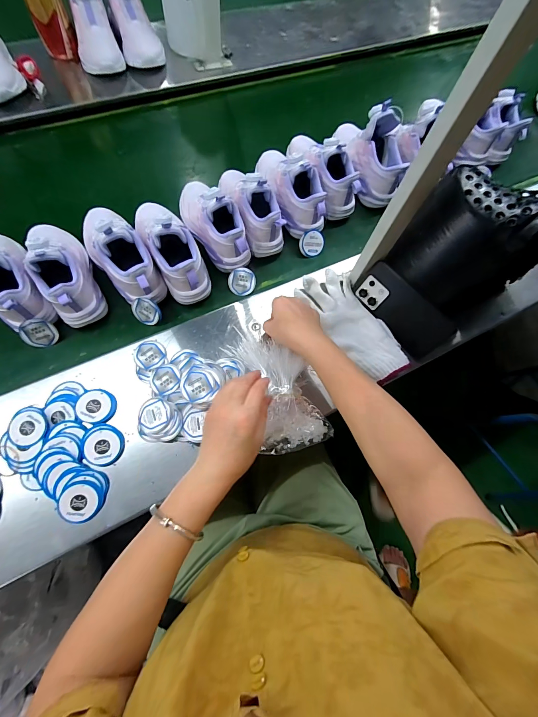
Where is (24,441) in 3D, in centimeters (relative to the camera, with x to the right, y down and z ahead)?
(-32.2, 11.0, 39.7)

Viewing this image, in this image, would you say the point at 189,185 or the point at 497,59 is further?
the point at 189,185

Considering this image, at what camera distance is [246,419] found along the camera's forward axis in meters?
0.328

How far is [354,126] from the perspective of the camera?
2.154 ft

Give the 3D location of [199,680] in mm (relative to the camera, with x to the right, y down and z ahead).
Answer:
(-54, 247, 231)

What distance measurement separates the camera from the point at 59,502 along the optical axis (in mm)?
376

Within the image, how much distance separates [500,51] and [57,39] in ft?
2.710

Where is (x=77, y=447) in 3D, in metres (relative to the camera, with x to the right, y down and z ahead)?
(-0.256, 0.120, 0.403)

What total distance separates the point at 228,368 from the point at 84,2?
78.2 cm

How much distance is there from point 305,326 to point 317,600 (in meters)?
0.288

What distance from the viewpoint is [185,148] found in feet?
2.259

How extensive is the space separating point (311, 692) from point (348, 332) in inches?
16.09

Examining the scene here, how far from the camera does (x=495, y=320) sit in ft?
1.787

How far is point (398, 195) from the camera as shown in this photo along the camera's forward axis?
1.225ft

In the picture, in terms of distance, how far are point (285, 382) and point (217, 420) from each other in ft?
0.450

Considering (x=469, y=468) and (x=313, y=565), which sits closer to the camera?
(x=313, y=565)

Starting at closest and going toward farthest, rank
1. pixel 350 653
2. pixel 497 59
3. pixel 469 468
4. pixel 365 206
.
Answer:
pixel 350 653, pixel 497 59, pixel 365 206, pixel 469 468

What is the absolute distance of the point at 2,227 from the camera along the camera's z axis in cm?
74.7

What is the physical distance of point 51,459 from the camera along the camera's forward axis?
1.279 ft

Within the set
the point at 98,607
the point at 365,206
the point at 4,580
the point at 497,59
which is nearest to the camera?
the point at 497,59

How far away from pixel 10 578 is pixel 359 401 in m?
0.462

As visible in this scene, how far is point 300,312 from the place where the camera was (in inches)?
16.74

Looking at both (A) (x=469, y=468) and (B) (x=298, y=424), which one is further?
(A) (x=469, y=468)
